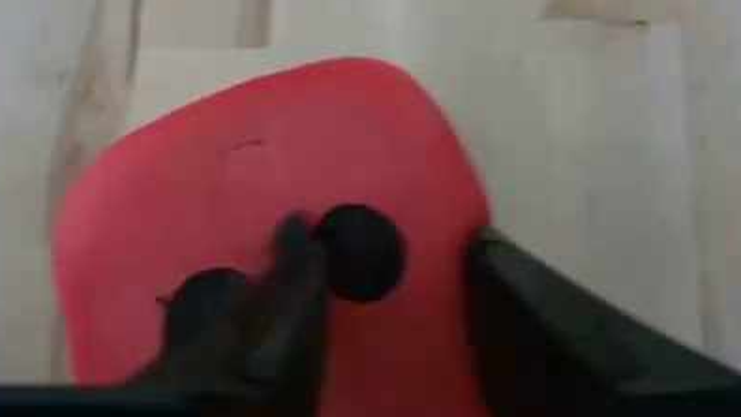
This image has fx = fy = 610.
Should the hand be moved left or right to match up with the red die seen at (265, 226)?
left
